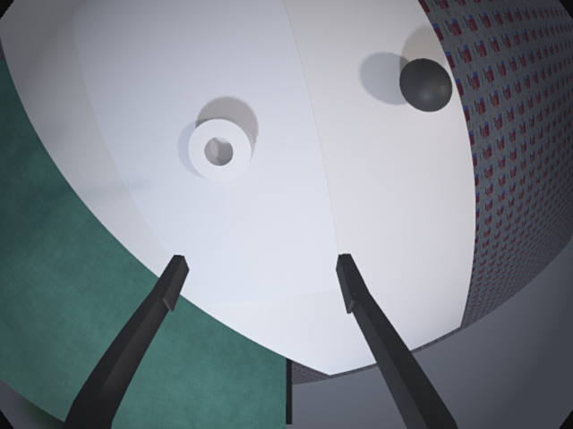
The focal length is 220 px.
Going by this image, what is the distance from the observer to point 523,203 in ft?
3.827

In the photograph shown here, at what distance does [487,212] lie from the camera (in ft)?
4.039

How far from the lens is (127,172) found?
0.238m

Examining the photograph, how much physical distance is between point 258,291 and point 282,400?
2.517 ft

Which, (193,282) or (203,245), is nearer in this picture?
(203,245)

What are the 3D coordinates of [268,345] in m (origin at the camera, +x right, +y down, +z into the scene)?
(-0.050, 0.357, 0.512)

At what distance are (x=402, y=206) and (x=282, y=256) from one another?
187 millimetres

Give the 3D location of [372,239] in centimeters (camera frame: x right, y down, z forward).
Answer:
(12.7, 3.8, 29.9)

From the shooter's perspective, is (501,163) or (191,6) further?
(501,163)

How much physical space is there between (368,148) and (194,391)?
0.738 metres

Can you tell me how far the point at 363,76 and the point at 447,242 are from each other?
30.8 centimetres

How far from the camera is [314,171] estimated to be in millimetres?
242

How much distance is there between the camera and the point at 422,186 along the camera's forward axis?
24.9cm

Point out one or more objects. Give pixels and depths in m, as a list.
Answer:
- ball [425,85]: 0.137 m

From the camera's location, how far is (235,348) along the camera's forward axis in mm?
692

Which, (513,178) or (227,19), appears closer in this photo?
(227,19)

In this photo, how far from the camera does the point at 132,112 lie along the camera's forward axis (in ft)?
0.636

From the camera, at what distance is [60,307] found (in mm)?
259
